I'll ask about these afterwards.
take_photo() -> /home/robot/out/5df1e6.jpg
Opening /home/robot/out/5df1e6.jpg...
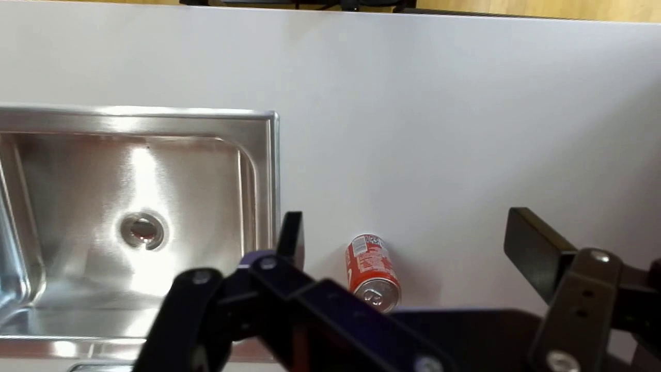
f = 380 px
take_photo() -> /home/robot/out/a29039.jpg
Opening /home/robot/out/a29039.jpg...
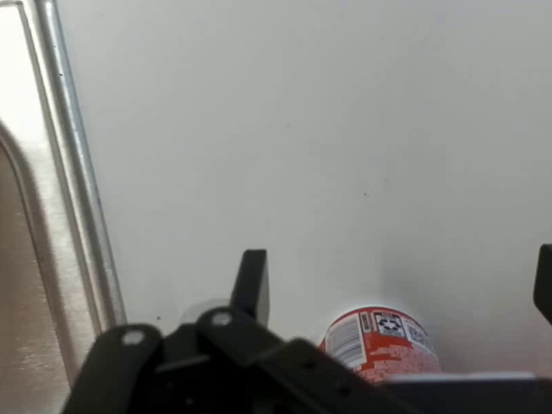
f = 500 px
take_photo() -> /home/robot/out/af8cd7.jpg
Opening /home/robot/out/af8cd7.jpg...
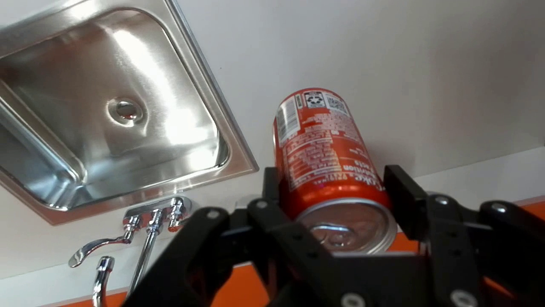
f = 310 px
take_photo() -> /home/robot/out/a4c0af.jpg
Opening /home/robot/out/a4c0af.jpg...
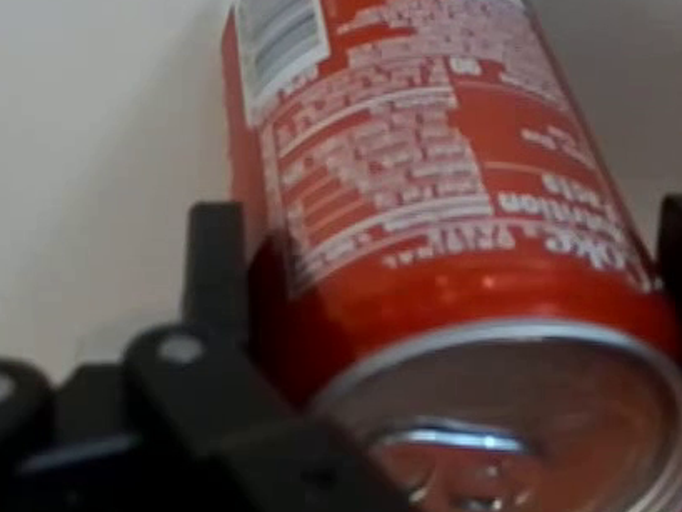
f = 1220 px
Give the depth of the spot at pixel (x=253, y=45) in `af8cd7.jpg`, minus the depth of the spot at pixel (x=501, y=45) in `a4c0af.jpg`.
27.6 centimeters
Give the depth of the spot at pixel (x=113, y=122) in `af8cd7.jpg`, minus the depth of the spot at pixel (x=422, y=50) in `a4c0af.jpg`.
47.0 centimeters
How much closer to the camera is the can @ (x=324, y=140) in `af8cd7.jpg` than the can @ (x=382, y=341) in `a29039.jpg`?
4.7 centimeters
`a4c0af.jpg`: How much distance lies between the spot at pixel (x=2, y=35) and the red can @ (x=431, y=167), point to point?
11.1 centimeters
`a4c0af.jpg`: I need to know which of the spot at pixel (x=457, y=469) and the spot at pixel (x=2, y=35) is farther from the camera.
the spot at pixel (x=2, y=35)
